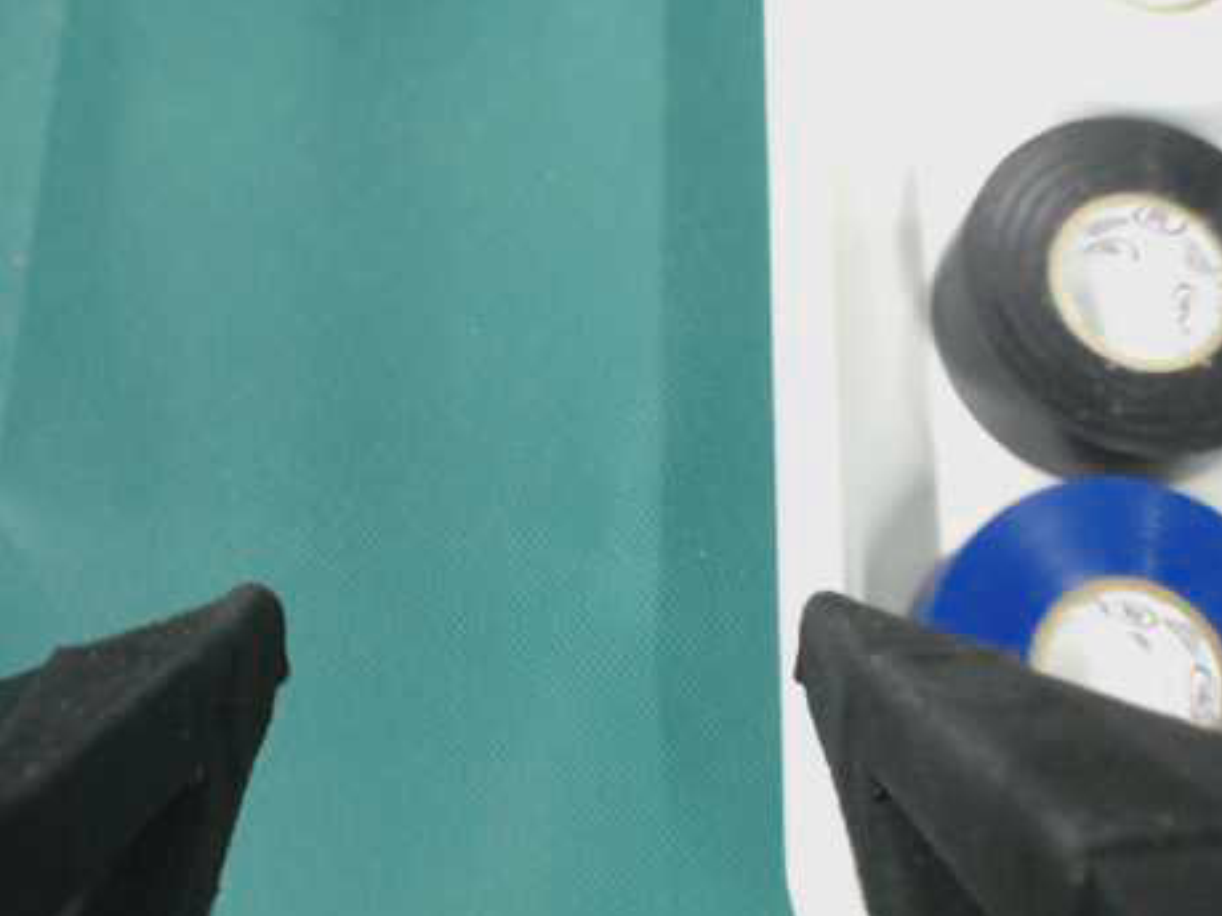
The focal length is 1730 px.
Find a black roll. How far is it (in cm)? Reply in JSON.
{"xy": [1068, 403], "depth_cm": 31.7}
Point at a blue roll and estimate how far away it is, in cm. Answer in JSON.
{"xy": [1111, 581], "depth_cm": 30.8}
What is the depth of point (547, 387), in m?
0.327
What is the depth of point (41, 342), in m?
0.317
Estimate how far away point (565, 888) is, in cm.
30.0
